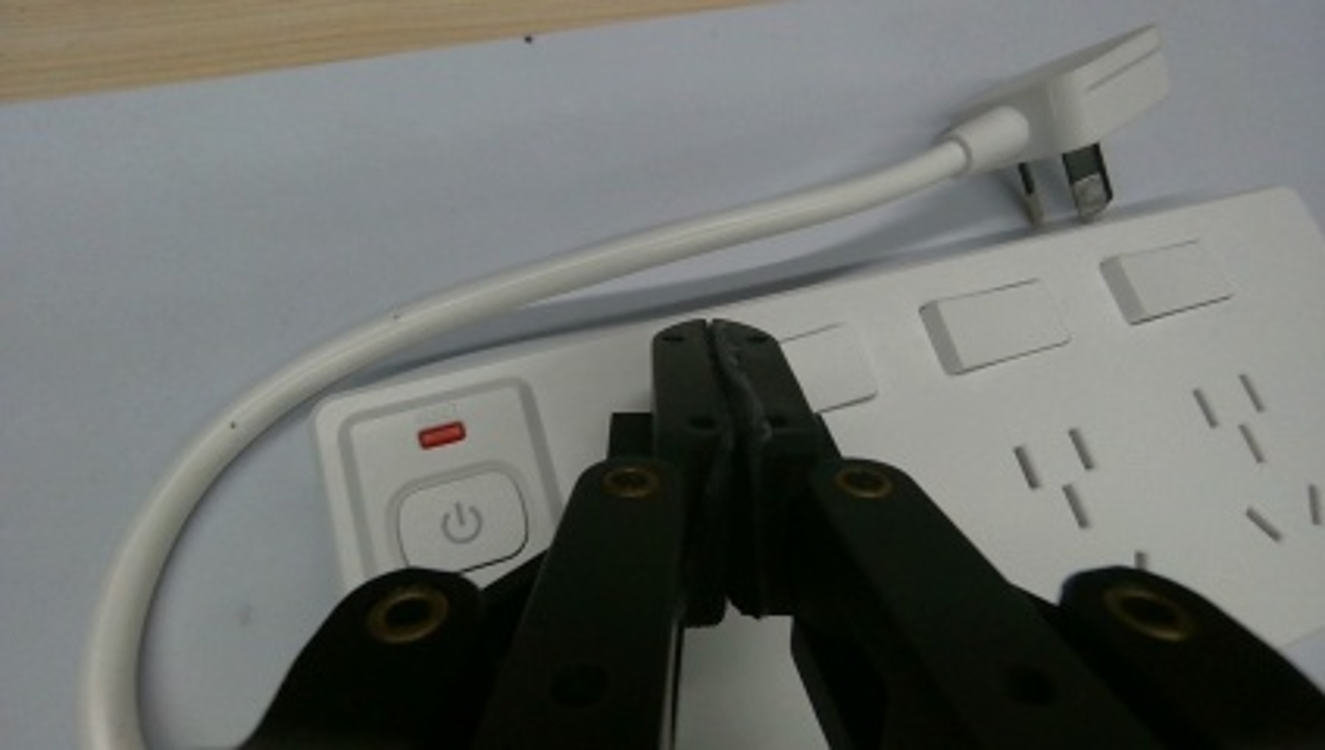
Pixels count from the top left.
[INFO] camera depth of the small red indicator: 10.2 centimetres
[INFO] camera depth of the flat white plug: 13.9 centimetres
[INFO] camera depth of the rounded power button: 9.8 centimetres
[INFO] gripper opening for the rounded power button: 1.8 centimetres
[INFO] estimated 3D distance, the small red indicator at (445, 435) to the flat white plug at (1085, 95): 14.2 centimetres
